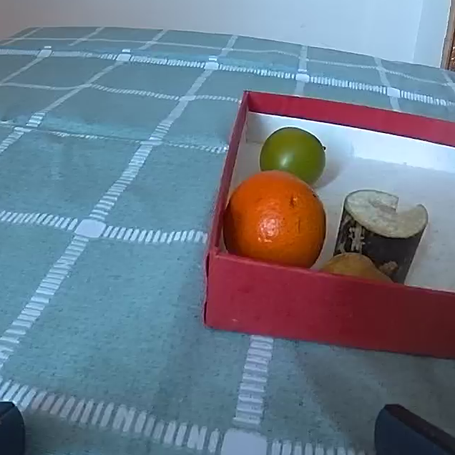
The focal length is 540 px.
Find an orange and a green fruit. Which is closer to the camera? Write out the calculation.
Orange: pixel (272, 220), depth ≈ 19.3 cm
Green fruit: pixel (292, 149), depth ≈ 26.6 cm
Comparison: 19.3 < 26.6
Answer: orange
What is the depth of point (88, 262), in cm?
22.6
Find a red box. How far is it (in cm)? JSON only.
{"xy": [260, 298], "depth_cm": 18.1}
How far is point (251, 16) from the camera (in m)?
0.797
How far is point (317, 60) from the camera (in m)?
0.560
